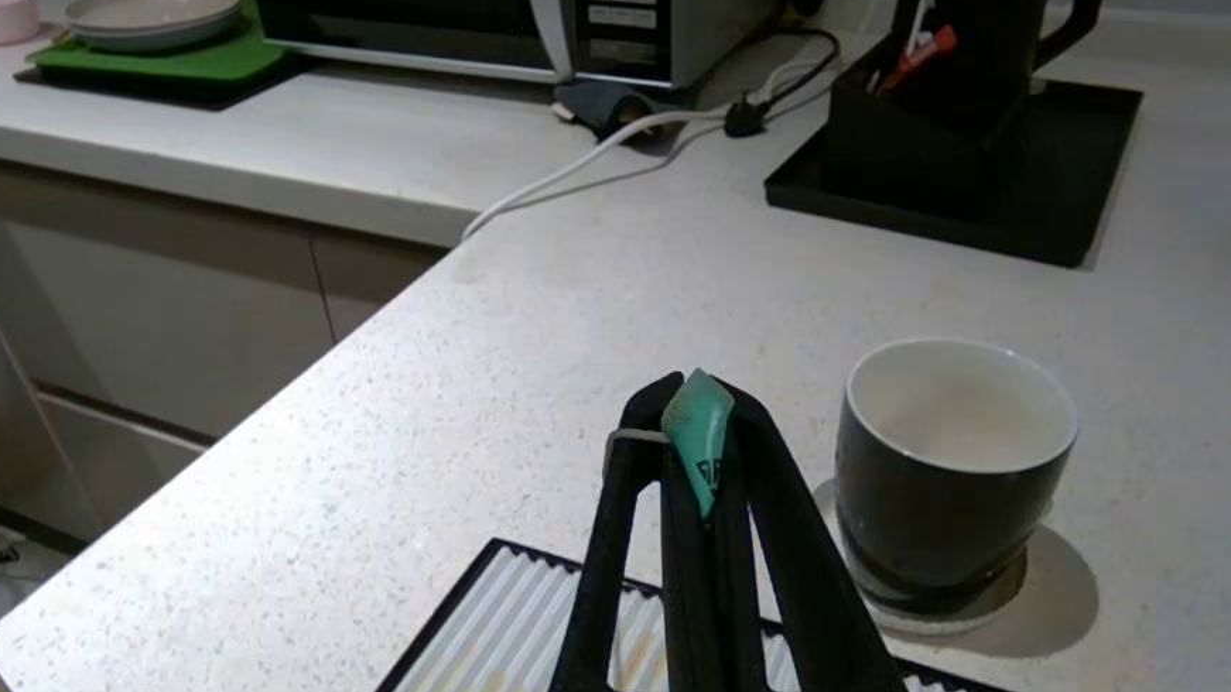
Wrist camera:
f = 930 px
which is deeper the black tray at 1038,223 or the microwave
The microwave
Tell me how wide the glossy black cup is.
3.2 inches
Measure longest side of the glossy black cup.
4.8 inches
